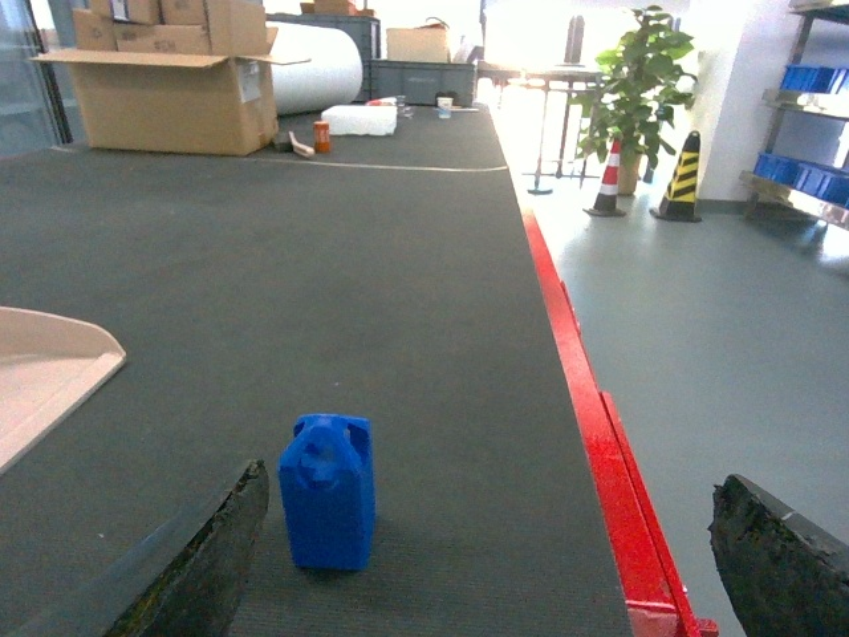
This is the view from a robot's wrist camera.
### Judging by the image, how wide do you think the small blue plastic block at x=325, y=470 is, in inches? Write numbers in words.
Two inches.

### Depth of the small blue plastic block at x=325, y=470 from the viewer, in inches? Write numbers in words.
Eleven inches.

